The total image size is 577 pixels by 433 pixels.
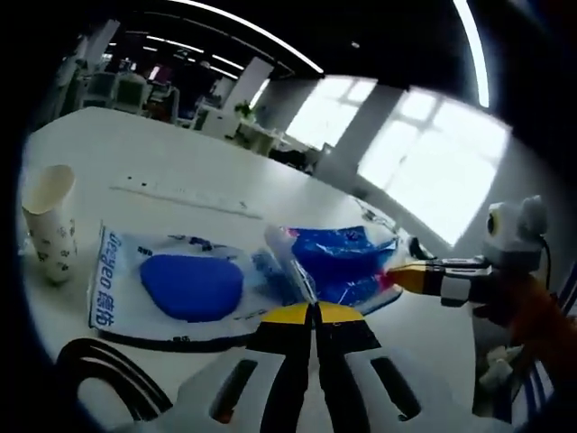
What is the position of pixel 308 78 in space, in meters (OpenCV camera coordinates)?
(0.013, -3.718, 3.957)

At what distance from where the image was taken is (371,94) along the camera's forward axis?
8.540 feet

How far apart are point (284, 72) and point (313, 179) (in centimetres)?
553.1

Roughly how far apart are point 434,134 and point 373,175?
1042 mm

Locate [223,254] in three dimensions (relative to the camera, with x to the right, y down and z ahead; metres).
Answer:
(-0.100, 0.039, 0.207)

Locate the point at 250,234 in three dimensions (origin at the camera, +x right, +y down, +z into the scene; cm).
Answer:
(-9.1, 2.0, 29.3)

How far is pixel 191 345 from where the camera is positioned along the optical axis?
107mm

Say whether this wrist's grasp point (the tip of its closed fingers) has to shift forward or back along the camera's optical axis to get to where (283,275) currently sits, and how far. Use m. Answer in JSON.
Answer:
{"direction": "forward", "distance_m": 0.087}

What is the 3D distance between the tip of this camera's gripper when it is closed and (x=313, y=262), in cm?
2.6

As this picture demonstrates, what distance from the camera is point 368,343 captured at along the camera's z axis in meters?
0.064

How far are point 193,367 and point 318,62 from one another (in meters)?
4.969

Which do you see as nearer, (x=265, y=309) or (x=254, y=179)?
(x=265, y=309)

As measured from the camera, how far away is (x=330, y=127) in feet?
10.561

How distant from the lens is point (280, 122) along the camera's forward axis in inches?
170.57

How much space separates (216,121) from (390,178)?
256.8 centimetres

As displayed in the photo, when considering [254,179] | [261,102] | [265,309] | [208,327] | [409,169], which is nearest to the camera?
[208,327]

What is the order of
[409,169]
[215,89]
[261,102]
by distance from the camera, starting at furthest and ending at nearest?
[261,102]
[215,89]
[409,169]

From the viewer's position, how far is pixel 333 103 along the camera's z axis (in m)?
3.257

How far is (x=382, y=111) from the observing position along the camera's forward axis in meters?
2.446

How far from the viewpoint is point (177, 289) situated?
130 millimetres

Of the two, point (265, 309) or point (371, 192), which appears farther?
point (371, 192)

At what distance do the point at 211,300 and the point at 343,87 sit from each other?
4.136 meters

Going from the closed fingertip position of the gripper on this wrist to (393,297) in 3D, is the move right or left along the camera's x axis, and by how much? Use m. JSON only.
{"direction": "right", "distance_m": 0.095}

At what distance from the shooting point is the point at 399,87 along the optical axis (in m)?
2.248

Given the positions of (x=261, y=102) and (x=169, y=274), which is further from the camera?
(x=261, y=102)

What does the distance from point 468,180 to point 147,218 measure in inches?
97.74

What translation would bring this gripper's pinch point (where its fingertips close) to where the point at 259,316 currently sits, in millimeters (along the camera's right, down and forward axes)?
(-43, 37, 34)
